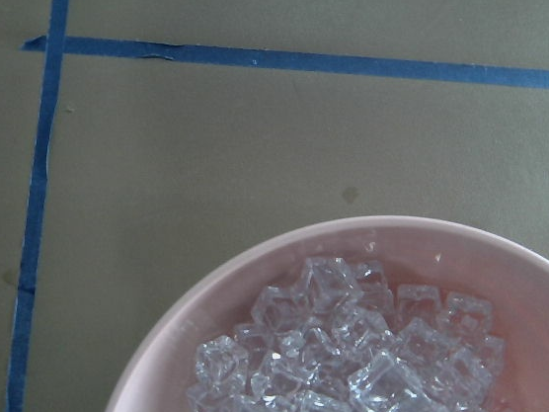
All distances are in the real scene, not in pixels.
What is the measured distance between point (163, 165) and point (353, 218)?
0.365ft

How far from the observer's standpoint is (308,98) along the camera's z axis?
26.0 centimetres

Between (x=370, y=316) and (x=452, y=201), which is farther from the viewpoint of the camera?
(x=452, y=201)

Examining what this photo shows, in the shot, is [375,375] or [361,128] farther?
[361,128]

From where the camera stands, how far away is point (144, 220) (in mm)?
254

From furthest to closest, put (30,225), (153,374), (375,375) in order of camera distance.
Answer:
1. (30,225)
2. (375,375)
3. (153,374)

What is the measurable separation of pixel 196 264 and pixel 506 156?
0.600 feet

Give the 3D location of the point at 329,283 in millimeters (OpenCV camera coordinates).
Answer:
(24, 34, 204)

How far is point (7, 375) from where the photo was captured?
9.71 inches

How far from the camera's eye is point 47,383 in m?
0.247

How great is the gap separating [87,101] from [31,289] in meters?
0.111

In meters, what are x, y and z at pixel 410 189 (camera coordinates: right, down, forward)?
(0.076, -0.009, 0.257)

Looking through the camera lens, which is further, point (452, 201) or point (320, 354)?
point (452, 201)

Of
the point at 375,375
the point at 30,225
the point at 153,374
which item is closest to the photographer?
the point at 153,374

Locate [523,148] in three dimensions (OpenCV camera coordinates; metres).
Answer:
(0.139, -0.032, 0.260)

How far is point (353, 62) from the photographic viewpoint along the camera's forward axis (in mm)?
262

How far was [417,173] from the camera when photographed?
258mm

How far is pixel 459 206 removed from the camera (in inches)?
10.11

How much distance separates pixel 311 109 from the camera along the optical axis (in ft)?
0.853

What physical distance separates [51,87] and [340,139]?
16.7cm

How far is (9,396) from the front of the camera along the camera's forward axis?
0.246m

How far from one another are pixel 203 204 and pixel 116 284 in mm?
66

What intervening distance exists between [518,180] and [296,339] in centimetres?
15.6
